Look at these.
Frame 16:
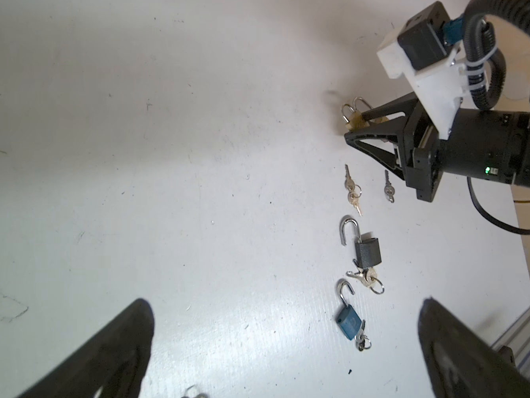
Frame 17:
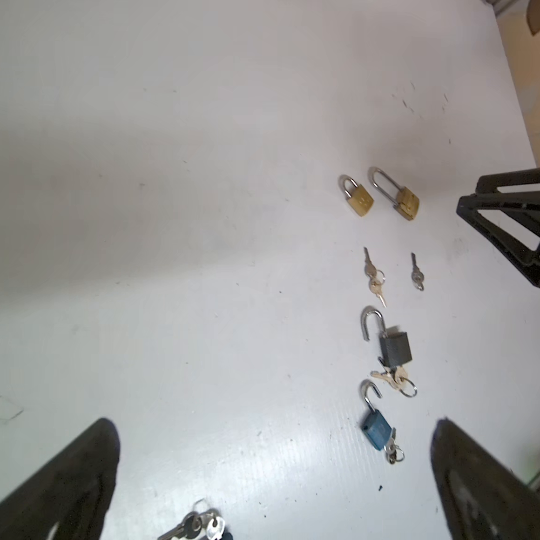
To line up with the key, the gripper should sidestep right.
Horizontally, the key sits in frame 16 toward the right.
